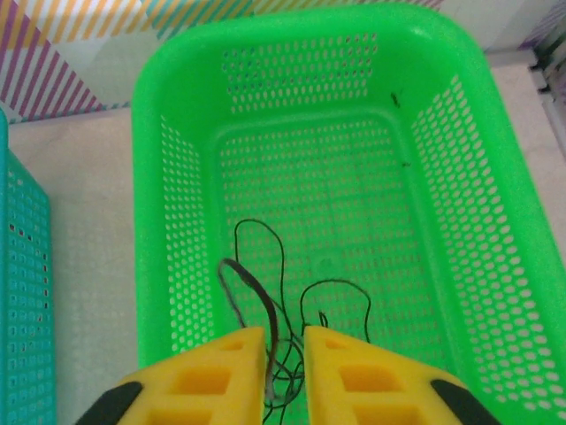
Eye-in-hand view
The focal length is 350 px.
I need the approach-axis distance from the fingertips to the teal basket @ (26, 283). 5.5 in.
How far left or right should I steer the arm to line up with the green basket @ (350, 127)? Right: 2.7 in.
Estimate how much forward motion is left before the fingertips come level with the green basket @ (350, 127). 11.0 in.
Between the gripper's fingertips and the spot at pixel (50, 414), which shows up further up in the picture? The gripper's fingertips.
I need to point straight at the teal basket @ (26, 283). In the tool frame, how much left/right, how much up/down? Left: 7.5 in, then down: 3.5 in.
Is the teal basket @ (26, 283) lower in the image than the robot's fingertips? No.
